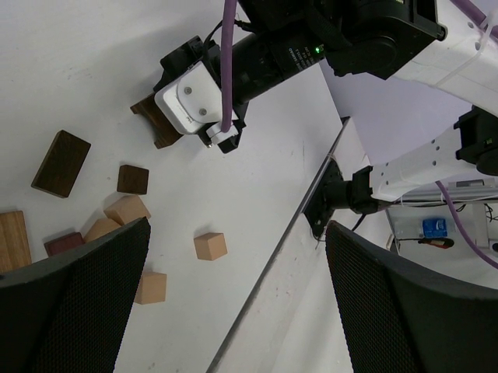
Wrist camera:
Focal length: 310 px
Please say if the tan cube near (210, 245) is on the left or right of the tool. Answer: left
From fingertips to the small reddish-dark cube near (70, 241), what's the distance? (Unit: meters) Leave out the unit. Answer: 0.213
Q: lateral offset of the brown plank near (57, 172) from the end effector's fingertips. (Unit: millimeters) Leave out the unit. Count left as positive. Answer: +172
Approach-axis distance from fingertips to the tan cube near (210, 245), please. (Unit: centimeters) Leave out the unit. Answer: 11.4
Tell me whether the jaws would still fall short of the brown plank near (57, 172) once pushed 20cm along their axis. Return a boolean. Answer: false
